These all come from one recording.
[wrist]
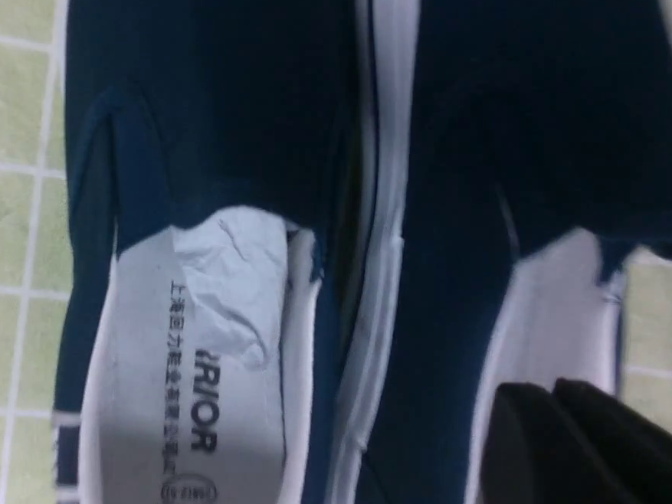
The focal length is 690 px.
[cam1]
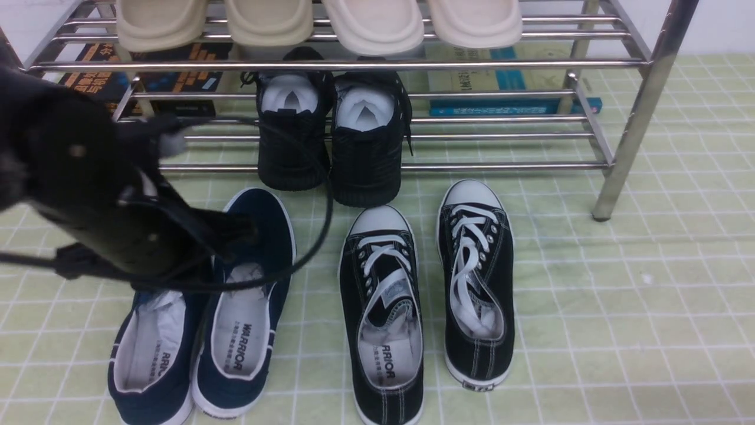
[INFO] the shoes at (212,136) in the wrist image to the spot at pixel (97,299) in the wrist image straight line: 5.1 centimeters
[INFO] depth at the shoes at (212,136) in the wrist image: 15.8 centimeters
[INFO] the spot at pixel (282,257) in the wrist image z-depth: 20.0 centimeters
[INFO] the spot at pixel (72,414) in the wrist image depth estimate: 16.5 centimeters
